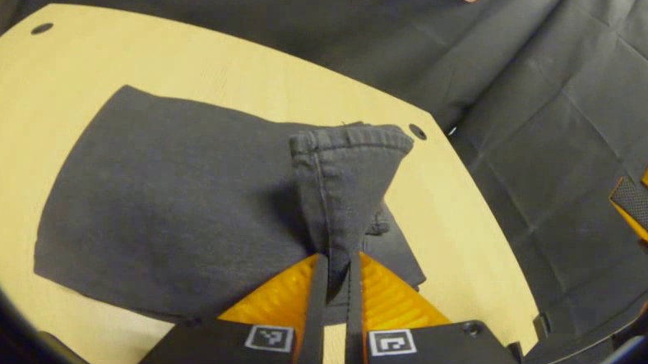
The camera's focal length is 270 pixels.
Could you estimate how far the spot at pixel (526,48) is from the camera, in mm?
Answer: roughly 540 millimetres
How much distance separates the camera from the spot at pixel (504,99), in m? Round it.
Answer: roughly 0.60 metres
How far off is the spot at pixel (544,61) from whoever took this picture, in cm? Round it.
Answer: roughly 51 centimetres
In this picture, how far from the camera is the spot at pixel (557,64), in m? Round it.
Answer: roughly 0.48 metres
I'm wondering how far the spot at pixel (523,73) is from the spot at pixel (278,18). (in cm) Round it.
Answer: roughly 72 centimetres
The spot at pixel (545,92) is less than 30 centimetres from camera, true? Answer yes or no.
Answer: no
